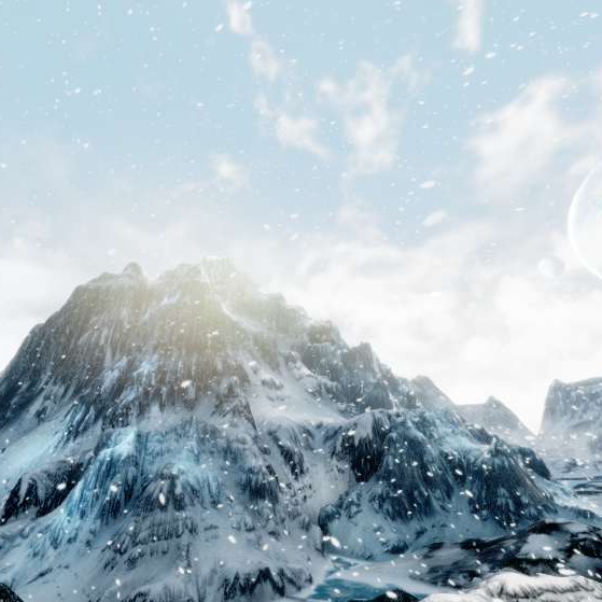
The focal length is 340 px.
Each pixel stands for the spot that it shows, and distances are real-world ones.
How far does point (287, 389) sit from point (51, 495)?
17.5 m

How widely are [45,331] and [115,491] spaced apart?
95.0ft

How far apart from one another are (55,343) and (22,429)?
898cm

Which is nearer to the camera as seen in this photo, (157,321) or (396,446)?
(396,446)

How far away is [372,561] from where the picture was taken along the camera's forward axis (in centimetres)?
1105

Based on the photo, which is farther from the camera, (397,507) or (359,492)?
(359,492)

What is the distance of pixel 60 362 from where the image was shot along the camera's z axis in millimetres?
30257

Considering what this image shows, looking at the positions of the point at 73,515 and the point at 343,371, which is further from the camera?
the point at 343,371

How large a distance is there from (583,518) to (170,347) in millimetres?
23051

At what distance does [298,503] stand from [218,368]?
40.6 ft

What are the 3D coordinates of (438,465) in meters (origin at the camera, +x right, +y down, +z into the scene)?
(5.71, 6.93, 14.86)

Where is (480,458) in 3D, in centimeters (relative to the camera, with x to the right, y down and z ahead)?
(739, 654, 1477)

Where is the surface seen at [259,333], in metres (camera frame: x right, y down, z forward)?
(-4.33, 3.35, 34.62)

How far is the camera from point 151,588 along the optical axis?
7.57m

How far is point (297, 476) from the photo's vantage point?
14.6 meters

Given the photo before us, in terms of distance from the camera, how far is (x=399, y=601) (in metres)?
7.29

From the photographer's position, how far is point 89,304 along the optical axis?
3609 centimetres

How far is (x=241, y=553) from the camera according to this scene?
952cm

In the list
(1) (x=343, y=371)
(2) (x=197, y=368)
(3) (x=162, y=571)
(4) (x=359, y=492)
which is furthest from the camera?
(1) (x=343, y=371)

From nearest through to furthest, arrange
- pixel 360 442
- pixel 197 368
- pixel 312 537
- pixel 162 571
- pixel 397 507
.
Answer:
pixel 162 571
pixel 312 537
pixel 397 507
pixel 360 442
pixel 197 368

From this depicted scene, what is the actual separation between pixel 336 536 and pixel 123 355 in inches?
772

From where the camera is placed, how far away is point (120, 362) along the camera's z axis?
24147 mm

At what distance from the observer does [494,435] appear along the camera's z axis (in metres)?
18.5
